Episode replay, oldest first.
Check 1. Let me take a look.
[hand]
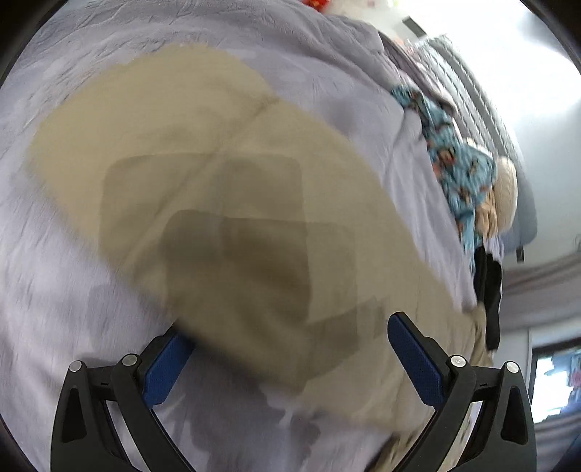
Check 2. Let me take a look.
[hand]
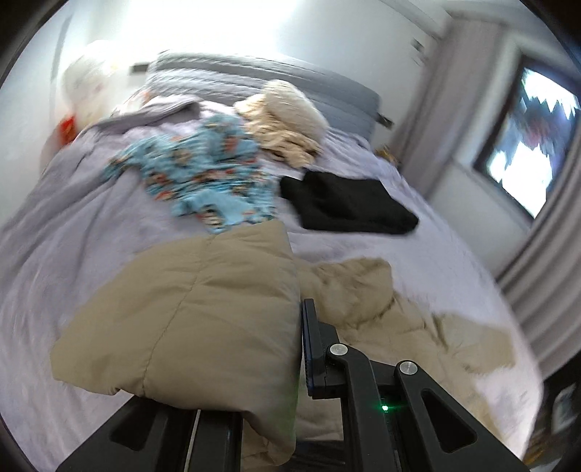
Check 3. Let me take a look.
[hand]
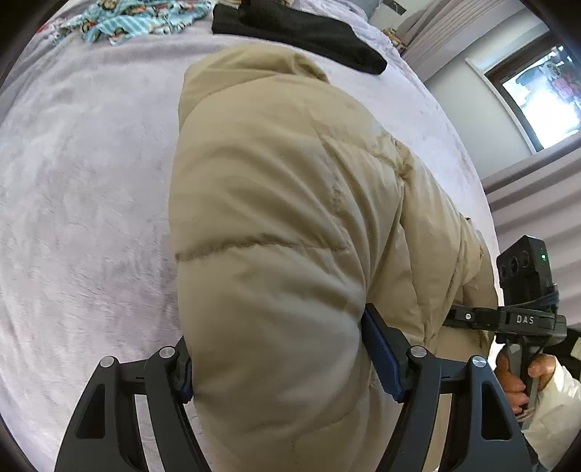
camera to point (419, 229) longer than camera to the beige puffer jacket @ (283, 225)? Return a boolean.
true
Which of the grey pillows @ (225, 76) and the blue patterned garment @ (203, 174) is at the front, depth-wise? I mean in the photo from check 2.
the blue patterned garment
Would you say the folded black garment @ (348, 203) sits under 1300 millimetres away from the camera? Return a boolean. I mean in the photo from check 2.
true
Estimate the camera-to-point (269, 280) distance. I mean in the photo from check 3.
71 millimetres
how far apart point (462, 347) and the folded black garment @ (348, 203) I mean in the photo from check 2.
467 millimetres
